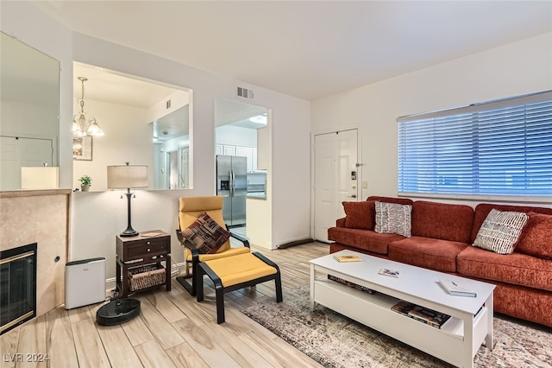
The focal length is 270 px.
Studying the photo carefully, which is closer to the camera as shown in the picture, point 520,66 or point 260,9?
point 260,9

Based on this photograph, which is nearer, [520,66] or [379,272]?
[379,272]

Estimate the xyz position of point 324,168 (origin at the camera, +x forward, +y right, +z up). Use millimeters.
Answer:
(4984, 912, 299)

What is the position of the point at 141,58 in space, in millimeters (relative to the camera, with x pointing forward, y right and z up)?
(3170, -1597, 1494)

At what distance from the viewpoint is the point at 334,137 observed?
4.82m

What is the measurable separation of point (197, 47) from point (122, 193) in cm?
190

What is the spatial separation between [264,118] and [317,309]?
4932 millimetres

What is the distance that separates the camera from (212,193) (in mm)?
3779

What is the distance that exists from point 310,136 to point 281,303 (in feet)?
11.2

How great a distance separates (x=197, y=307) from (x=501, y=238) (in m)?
2.96

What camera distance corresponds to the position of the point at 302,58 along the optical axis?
335cm

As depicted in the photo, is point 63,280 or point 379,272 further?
point 63,280

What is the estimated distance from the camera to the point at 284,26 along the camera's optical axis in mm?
2645

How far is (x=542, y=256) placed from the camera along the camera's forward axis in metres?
2.30

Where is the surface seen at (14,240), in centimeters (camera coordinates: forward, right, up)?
(216, -212, -46)

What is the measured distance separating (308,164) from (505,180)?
2.95 m

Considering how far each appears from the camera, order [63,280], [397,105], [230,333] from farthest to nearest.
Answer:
[397,105] → [63,280] → [230,333]

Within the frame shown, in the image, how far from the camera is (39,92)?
98.1 inches

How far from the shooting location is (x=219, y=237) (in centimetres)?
314

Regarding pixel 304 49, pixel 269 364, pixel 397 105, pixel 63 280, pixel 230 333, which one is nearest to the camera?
pixel 269 364

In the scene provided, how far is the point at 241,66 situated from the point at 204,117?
0.85 meters

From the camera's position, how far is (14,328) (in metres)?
2.13

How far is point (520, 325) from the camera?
7.29 ft
